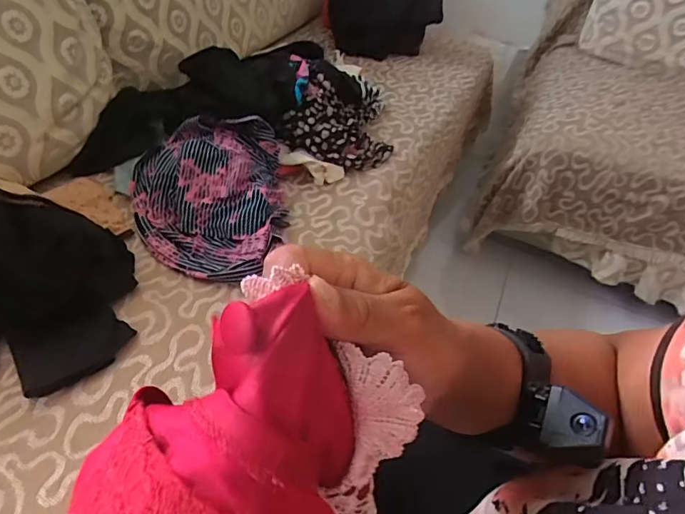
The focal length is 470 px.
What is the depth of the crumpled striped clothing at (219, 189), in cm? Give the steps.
Opposite edges: (204, 117), (205, 280)
True size ≈ 24.7 cm
Apparent size = √((205 - 204)² + (280 - 117)²) = 163 px
Distance from the camera = focal length × true size / apparent size = 470 × 24.7 / 163 = 71.2 cm
